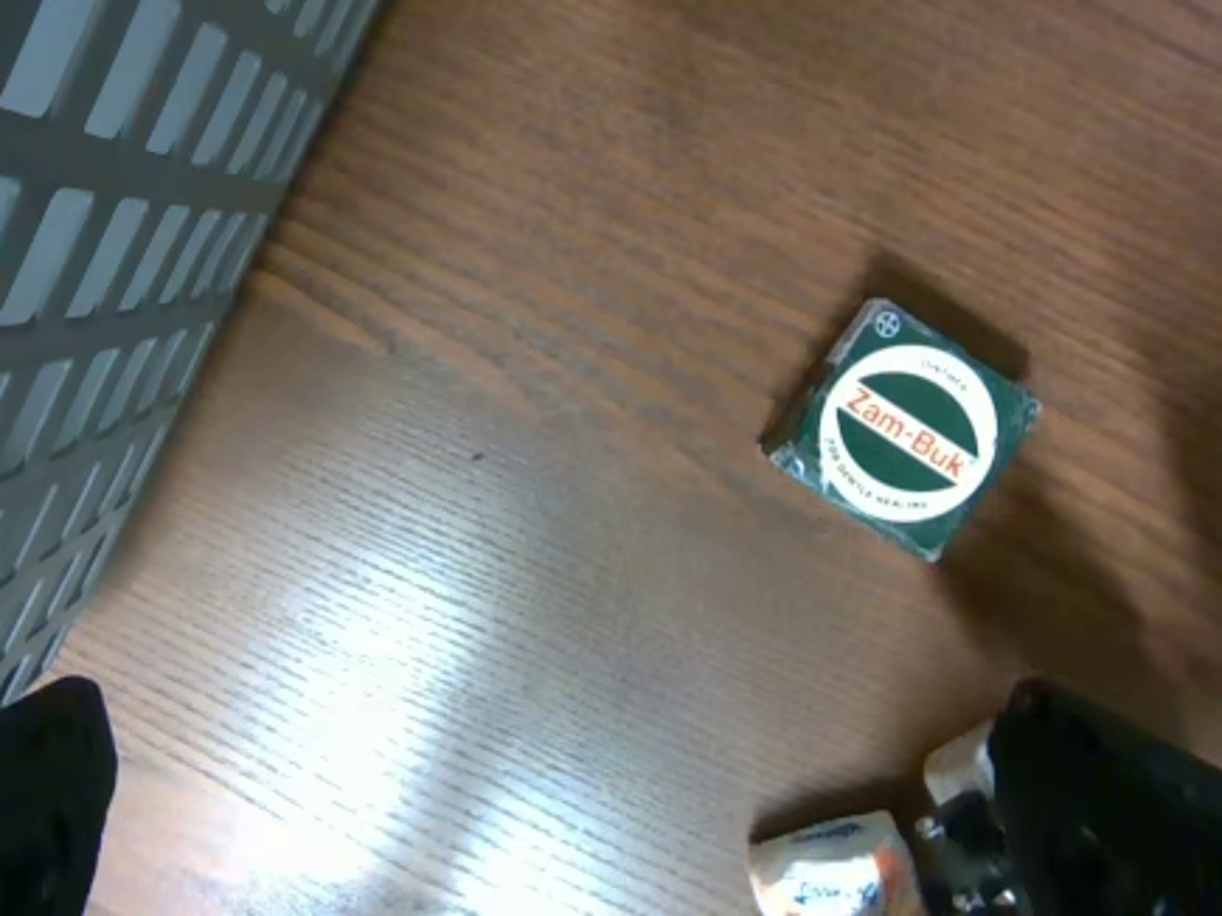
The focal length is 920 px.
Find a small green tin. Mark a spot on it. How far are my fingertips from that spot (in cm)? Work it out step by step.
Where the fingertips would meet: at (533, 735), depth ~ 9.5 cm
Small green tin: at (903, 434), depth ~ 28.7 cm
Ahead = object depth - fingertip depth = 28.7 - 9.5 = 19.2 cm
Right of the fingertips ~ 11.4 cm
Down from the fingertips ~ -2.7 cm
Total distance = sqrt(ahead**2 + right**2 + down**2) = sqrt(19.2**2 + 11.4**2 + (-2.7)**2) = 22.5 cm
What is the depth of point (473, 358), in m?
0.320
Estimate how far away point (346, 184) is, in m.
0.316
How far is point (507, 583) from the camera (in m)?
0.328
